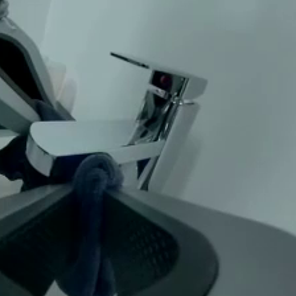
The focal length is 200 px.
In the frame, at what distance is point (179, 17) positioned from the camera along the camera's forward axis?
0.23 meters

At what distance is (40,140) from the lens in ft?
0.35

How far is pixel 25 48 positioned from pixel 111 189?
147 millimetres

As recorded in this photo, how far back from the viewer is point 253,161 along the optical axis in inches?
8.30

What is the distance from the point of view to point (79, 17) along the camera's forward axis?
14.12 inches

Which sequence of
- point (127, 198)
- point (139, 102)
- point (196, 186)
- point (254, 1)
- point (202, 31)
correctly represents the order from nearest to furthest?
point (127, 198) → point (254, 1) → point (202, 31) → point (196, 186) → point (139, 102)

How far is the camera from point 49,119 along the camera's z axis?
5.51 inches

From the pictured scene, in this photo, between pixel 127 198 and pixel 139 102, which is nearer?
pixel 127 198

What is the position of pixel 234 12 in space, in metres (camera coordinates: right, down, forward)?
(0.105, -0.140, 0.190)

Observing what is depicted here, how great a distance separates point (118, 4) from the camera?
286 mm

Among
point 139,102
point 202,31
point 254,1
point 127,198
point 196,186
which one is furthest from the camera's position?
point 139,102

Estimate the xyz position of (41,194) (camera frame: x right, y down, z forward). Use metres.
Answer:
(-0.052, 0.026, 0.094)

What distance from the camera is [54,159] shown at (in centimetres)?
10.5

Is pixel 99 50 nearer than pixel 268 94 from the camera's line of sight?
No

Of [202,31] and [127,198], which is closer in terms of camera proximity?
[127,198]

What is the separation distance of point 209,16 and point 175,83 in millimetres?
121

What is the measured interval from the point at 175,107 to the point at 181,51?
0.367 feet

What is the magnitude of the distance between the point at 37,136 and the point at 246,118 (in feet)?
0.65

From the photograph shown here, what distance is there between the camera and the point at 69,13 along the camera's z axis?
38.2 centimetres

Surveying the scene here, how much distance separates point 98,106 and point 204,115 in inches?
7.87

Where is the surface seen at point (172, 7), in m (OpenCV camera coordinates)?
(0.044, -0.185, 0.233)

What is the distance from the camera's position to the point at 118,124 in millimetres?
173

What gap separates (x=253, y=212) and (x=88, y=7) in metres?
0.44
